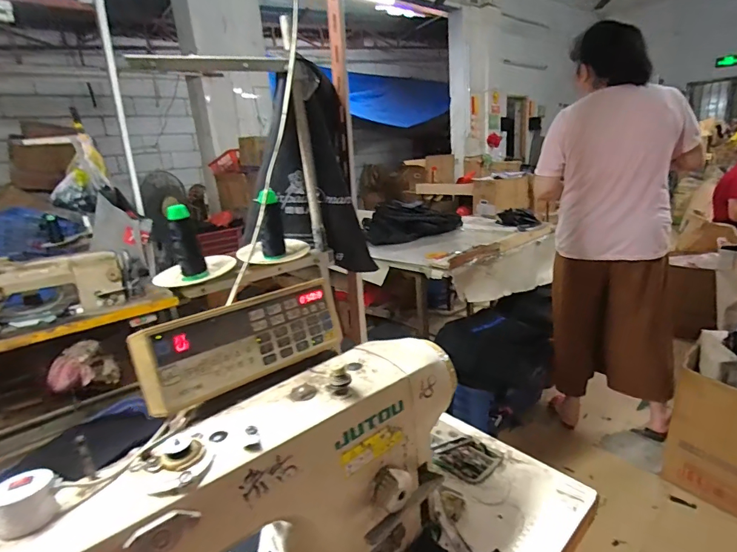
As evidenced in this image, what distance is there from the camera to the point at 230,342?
1.420ft

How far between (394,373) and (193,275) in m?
0.358

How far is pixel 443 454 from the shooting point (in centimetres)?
63.7

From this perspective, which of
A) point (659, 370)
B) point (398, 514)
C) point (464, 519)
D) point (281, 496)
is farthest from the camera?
point (659, 370)

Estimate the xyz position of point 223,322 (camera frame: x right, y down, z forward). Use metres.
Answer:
(-0.152, 0.049, 0.433)

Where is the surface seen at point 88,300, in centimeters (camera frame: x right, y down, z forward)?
(-101.9, 9.0, 150.3)

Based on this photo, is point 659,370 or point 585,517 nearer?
point 585,517

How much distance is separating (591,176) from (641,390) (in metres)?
0.860

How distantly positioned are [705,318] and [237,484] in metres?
2.700

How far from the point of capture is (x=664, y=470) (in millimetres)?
1415

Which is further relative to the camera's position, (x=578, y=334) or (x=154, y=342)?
(x=578, y=334)

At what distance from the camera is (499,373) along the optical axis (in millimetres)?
1599

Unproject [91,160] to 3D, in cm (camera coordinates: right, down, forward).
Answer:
(-107.5, -45.0, 160.6)

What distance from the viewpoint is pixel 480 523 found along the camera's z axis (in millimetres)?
526

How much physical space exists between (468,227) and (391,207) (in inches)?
19.60

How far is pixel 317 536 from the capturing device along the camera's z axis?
0.408m

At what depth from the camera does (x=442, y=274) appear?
5.342 ft

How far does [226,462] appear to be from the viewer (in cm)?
34.1

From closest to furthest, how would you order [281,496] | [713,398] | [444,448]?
[281,496] < [444,448] < [713,398]

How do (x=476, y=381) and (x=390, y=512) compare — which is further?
(x=476, y=381)

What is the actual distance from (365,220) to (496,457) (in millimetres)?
1796

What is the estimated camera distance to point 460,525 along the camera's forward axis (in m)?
0.525

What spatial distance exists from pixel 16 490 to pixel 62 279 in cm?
153.1
